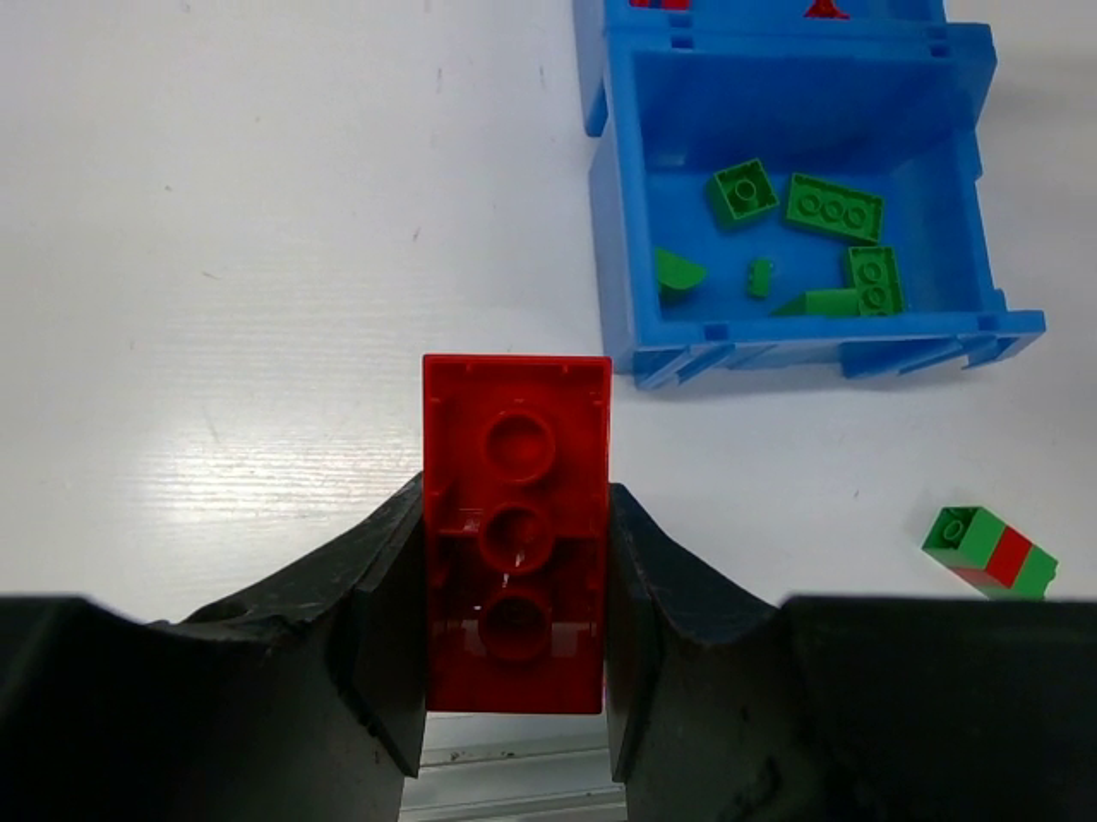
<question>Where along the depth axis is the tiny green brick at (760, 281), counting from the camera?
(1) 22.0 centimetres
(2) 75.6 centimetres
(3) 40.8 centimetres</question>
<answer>3</answer>
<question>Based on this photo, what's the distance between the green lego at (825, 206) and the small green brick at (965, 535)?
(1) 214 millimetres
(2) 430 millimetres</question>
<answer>1</answer>
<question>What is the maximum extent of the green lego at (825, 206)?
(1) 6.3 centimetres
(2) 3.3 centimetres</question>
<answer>1</answer>
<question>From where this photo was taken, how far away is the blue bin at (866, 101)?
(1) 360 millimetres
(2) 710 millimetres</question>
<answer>1</answer>
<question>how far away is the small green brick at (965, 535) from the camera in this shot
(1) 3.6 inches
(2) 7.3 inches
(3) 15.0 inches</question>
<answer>3</answer>
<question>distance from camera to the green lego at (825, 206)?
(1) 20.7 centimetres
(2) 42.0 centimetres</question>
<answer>2</answer>
